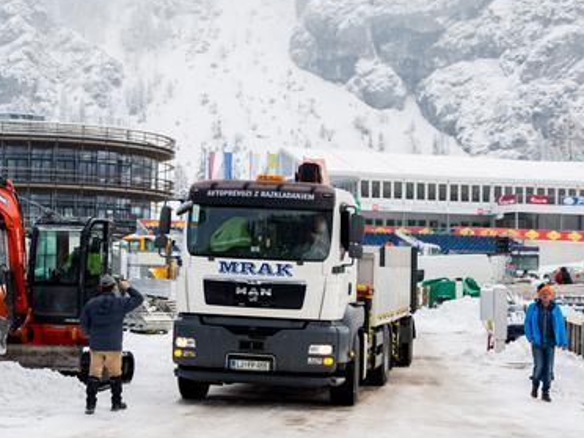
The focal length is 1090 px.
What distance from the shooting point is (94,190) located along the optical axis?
75.3 metres

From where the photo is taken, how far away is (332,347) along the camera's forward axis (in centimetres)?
1624

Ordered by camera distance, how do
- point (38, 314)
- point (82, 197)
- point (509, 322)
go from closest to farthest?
point (38, 314) → point (509, 322) → point (82, 197)

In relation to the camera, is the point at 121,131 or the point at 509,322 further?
the point at 121,131

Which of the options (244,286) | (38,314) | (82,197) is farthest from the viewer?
(82,197)

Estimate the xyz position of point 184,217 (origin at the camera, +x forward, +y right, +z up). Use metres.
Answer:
(18.17, -1.78, 0.03)

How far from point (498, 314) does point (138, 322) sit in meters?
12.8

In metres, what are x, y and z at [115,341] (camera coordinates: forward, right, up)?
(15.61, -2.50, -1.74)

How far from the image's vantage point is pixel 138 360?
82.1 feet

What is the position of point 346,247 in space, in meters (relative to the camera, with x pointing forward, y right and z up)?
(16.84, 0.83, -0.43)

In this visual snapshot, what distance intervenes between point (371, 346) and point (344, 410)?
10.7 feet

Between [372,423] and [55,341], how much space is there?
24.0 feet

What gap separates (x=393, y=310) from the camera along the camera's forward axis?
22379mm

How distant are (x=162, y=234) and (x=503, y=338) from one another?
14.9 m

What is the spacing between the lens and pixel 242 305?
16.4 meters

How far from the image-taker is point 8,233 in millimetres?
18935

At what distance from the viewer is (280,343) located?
16.3m

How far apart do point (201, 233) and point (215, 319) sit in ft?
4.35

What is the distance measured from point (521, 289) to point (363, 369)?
4450cm

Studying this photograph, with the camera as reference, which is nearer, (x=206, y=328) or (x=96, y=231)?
(x=206, y=328)

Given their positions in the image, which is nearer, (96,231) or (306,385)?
(306,385)

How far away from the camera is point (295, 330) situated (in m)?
16.3

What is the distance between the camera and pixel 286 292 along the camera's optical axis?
16313 millimetres
